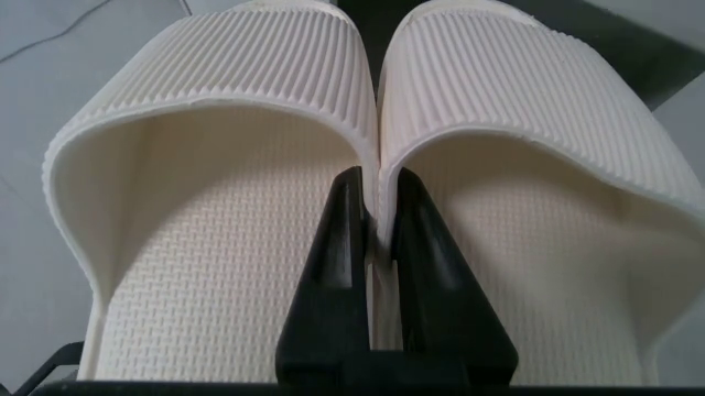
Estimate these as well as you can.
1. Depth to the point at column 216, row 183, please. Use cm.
roughly 22.3 cm
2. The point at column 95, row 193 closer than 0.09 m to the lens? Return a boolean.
false
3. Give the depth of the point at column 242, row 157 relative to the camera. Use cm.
roughly 22.5 cm
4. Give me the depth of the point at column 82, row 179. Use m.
roughly 0.171 m
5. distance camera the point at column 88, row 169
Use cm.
roughly 17.3 cm
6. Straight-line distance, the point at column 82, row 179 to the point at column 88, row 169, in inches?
roughly 0.2 in
